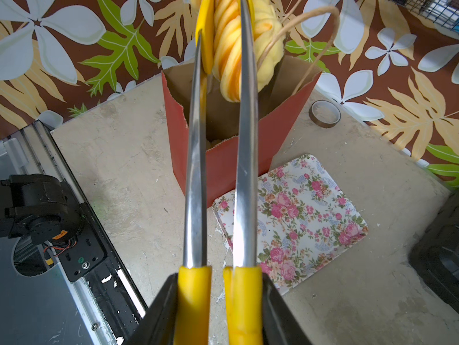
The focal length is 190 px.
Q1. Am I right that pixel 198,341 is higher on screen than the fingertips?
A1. no

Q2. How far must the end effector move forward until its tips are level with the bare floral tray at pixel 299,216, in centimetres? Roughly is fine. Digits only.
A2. 29

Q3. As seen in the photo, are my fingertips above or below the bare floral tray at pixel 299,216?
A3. below

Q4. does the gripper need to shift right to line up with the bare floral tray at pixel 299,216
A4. yes

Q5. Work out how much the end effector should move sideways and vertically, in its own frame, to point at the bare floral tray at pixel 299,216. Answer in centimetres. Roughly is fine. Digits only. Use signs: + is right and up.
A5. [19, -19]

